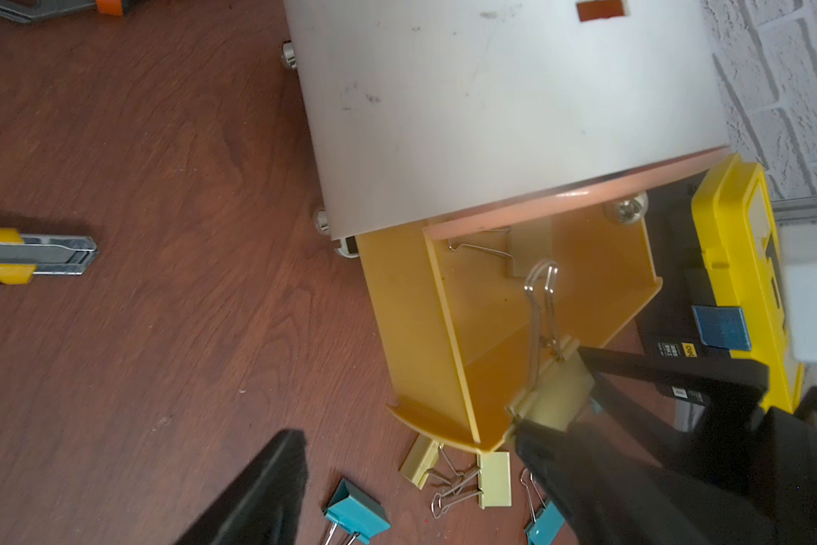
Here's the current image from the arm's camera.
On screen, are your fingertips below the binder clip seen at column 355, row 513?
No.
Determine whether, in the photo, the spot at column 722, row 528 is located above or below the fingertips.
The spot at column 722, row 528 appears below the fingertips in the photo.
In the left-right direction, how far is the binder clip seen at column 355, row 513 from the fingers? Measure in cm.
Best guess: 6.8 centimetres left.
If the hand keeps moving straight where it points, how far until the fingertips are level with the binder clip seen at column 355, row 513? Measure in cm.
About 10.9 centimetres, forward only.
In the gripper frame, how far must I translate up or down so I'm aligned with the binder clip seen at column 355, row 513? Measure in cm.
Approximately 24.2 centimetres down.
